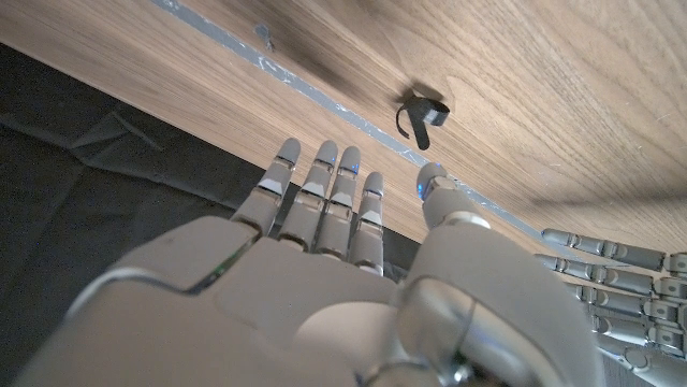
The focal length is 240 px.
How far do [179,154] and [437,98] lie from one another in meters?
0.457

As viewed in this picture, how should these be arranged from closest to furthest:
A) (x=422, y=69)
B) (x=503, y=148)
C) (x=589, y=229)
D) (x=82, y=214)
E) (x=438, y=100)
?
(x=422, y=69) → (x=438, y=100) → (x=503, y=148) → (x=589, y=229) → (x=82, y=214)

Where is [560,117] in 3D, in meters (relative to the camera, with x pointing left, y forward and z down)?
(-0.173, 0.194, -0.063)

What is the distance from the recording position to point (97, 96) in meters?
0.406

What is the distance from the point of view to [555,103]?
18.4cm

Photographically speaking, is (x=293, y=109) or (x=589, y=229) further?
(x=589, y=229)

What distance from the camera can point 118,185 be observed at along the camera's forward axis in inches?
15.58

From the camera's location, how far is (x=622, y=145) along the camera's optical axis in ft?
0.656

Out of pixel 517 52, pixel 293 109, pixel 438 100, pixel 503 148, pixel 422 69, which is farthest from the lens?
pixel 293 109

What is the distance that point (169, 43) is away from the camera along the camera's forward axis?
24.4 cm

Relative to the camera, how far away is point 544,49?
6.07 inches

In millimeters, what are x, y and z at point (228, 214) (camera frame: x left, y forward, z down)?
(231, 460, 22)

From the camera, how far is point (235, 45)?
0.729ft

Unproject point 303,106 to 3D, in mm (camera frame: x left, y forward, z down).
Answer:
(51, 272, -100)

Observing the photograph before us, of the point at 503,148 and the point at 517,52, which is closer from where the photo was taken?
the point at 517,52

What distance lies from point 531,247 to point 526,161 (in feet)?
0.889

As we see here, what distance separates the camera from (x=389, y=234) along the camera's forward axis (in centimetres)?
61.1

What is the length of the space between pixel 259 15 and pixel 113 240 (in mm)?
404

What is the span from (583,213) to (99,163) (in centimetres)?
71.3

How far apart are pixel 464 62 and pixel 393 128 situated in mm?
95

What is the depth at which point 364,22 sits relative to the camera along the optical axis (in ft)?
0.561

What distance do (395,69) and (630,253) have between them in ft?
0.946

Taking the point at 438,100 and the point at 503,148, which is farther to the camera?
the point at 503,148
